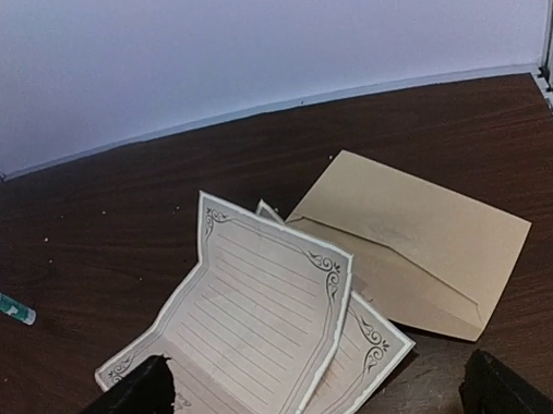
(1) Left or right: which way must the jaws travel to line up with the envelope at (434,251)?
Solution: right
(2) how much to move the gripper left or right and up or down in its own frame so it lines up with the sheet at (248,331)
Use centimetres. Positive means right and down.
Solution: (-6.1, 16.2)
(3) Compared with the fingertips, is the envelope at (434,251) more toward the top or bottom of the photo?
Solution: top
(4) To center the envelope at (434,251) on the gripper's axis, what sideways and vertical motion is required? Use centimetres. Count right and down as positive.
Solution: (10.6, 9.5)
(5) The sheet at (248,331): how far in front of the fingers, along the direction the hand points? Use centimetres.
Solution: 17.1
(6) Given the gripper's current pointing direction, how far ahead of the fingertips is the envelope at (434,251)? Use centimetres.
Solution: 20.2
